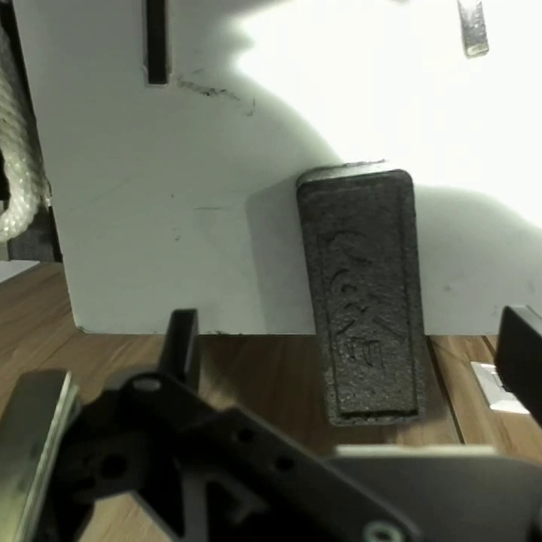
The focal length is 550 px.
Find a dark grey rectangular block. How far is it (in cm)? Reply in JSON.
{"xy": [362, 293], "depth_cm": 25.5}
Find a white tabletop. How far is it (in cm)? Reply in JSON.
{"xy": [162, 225], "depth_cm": 29.1}
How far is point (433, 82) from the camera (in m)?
0.245
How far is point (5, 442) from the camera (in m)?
0.094
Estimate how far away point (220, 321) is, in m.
0.301
